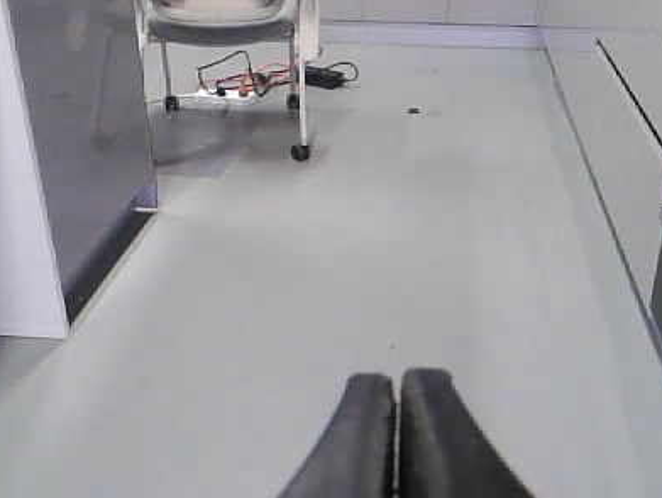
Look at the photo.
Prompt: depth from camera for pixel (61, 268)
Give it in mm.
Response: Looks like 1740 mm.

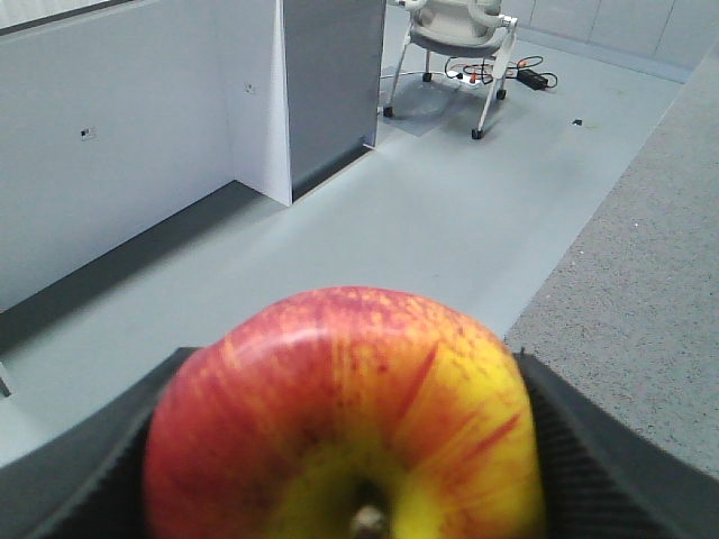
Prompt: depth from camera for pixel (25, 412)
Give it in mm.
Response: Looks like 1513 mm.

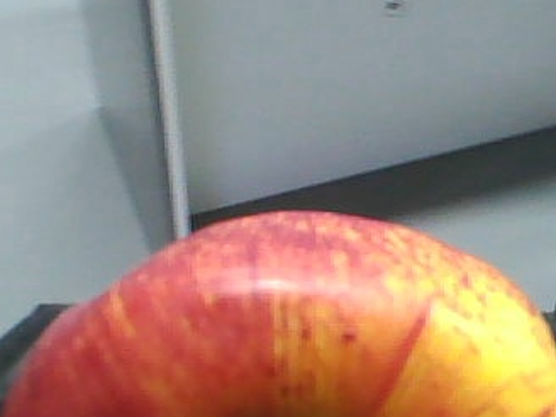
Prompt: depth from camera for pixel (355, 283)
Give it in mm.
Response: Looks like 95 mm.

